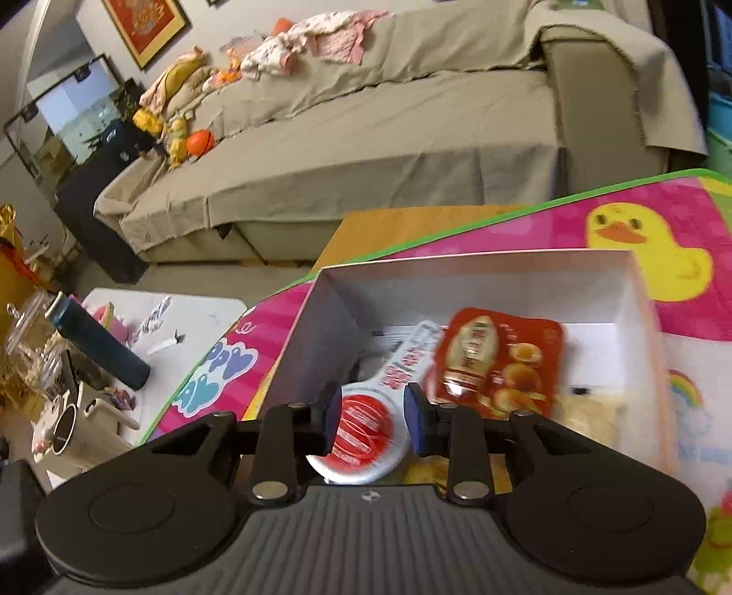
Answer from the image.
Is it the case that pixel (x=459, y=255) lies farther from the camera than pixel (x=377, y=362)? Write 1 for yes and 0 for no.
0
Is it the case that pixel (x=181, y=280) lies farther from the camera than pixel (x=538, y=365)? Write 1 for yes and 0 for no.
1
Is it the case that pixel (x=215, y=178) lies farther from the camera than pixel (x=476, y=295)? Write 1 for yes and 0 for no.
1
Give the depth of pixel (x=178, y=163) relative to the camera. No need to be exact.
It's roughly 1595 mm from the lens.
